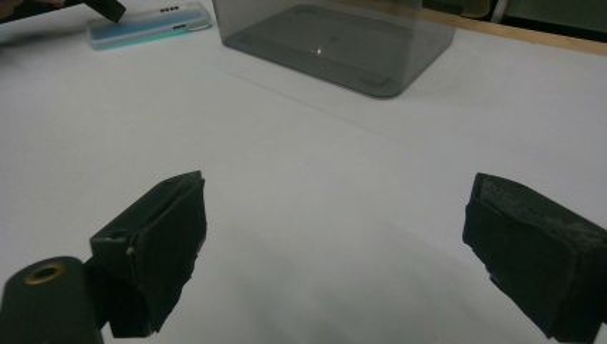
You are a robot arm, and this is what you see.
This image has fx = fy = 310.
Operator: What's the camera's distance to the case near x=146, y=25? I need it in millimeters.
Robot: 396 millimetres
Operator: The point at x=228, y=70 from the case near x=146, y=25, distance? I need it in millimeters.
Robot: 170 millimetres
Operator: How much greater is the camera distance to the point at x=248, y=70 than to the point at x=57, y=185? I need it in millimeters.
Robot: 103 millimetres
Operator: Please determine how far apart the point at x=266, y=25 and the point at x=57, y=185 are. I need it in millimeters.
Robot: 219 millimetres
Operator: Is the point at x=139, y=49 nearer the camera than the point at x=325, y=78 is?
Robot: nope
